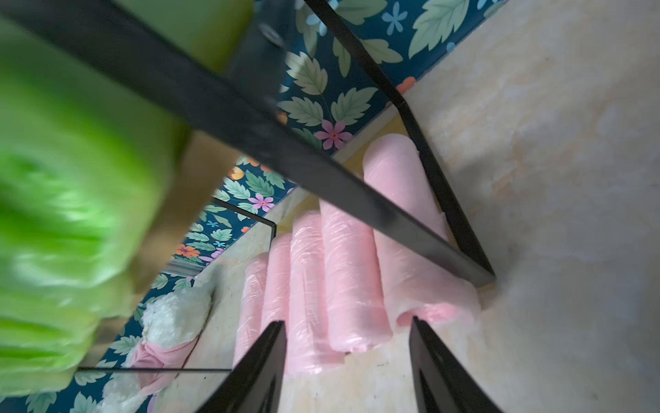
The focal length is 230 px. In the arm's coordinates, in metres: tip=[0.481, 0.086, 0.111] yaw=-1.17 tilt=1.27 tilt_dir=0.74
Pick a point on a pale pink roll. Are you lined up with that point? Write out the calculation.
Pale pink roll: at (422, 291)
Going straight down, the gripper lands at: (456, 356)
Error right in the picture ≈ 0.018 m (measured parallel to the ground, though from here the point appears left of the landing spot)
Error up in the picture ≈ 0.022 m
Picture right, in the arm's axes = (cos(yaw), sin(yaw)) = (cos(-1.17), sin(-1.17)) = (0.390, -0.921)
Picture up, in the arm's axes = (-sin(yaw), cos(yaw)) = (0.921, 0.390)
Move = error right × picture right + error up × picture up = 0.018 × (0.390, -0.921) + 0.022 × (0.921, 0.390) = (0.027, -0.008) m
New position = tip + move = (0.481, 0.086) + (0.027, -0.008) = (0.508, 0.078) m
Length of the move = √(0.027² + (-0.008)²) = 0.028 m
Lined up (within 0.02 m)? 0.028 ≥ 0.02, so no
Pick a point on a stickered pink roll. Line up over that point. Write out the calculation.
Stickered pink roll: at (276, 297)
Going straight down, the gripper lands at: (456, 356)
Error right in the picture ≈ -0.141 m
Error up in the picture ≈ 0.052 m
Picture right, in the arm's axes = (cos(yaw), sin(yaw)) = (cos(-1.17), sin(-1.17)) = (0.390, -0.921)
Picture up, in the arm's axes = (-sin(yaw), cos(yaw)) = (0.921, 0.390)
Move = error right × picture right + error up × picture up = -0.141 × (0.390, -0.921) + 0.052 × (0.921, 0.390) = (-0.007, 0.150) m
New position = tip + move = (0.481, 0.086) + (-0.007, 0.150) = (0.474, 0.236) m
Length of the move = √((-0.007)² + 0.150²) = 0.150 m
Lined up to begin with (within 0.02 m)? 0.150 ≥ 0.02, so no
